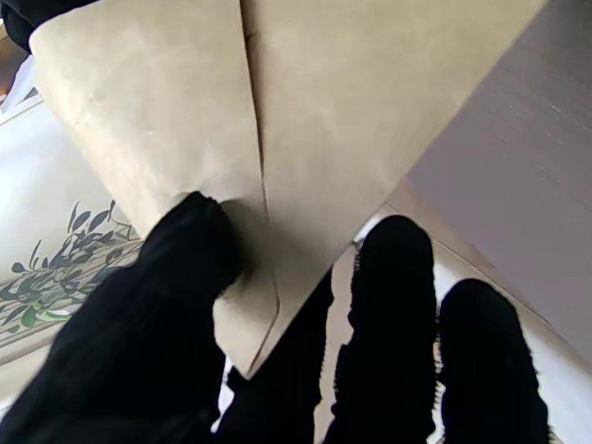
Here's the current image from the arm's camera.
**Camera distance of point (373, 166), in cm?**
11.9 cm.

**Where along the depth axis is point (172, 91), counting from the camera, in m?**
0.143 m.

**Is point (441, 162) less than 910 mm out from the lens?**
Yes.

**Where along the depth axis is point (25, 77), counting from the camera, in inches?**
95.2 in.

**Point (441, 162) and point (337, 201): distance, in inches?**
16.1 in.

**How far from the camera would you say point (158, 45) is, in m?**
0.146 m.

